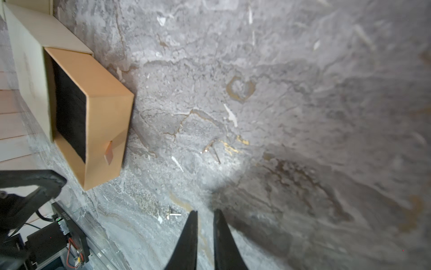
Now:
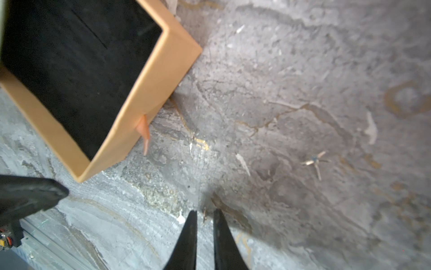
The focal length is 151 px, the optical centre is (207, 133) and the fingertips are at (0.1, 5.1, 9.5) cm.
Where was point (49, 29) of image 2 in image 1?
[70, 107]
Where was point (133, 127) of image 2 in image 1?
[107, 150]
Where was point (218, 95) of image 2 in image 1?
[151, 118]
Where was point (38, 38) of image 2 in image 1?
[67, 113]
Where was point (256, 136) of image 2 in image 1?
[176, 140]
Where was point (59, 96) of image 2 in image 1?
[78, 141]
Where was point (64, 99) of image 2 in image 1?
[80, 142]
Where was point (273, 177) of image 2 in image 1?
[195, 169]
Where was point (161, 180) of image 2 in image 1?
[142, 188]
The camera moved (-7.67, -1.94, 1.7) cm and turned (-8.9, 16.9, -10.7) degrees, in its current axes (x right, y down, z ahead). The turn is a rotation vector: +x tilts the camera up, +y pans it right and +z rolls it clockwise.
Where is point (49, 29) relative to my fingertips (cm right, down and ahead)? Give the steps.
Same point in image 1: (70, 107)
Lens distortion: small
Without the rotation = (70, 107) rotated by (8.9, -16.9, 10.7) degrees = (-47, 19)
Shift in x = -47 − 49 = -96 px
Pixels from centre = -47 − 207 = -254 px
Depth = (focal length × move right − pixels from centre × move ahead) / shift = (151 × (-7.67) − (-254) × 1.7) / (-96) = (-1158.17 − (-431.8)) / (-96) = -726.37 / (-96) = 7.6 cm
Right of the camera ≈ -7.9 cm
Down from the camera ≈ -4.9 cm
From the fingertips = (right, down, depth) − fingertips = (-7.9, -4.9, 7.6) − (0.1, 5.1, 9.5) = (-8.0, -10.0, -1.9) cm
Between the fingers? no
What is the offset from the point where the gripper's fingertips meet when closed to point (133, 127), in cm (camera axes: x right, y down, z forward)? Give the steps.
Same point in image 1: (107, 150)
Lens distortion: small
Without the rotation = (107, 150) rotated by (8.9, -16.9, 10.7) degrees = (24, 98)
Shift in x = 24 − 133 = -109 px
Pixels from centre = 24 − 207 = -183 px
Depth = (focal length × move right − pixels from centre × move ahead) / shift = (151 × (-7.67) − (-183) × 1.7) / (-109) = (-1158.17 − (-311.1)) / (-109) = -847.07 / (-109) = 7.8 cm
Right of the camera = (x − centre x) × depth / focal length = (133 − 207) × 7.8 / 151 = -3.8 cm
Down from the camera = (y − centre y) × depth / focal length = (127 − 133) × 7.8 / 151 = -0.3 cm
From the fingertips = (right, down, depth) − fingertips = (-3.8, -0.3, 7.8) − (0.1, 5.1, 9.5) = (-3.9, -5.4, -1.7) cm
Between the fingers? no
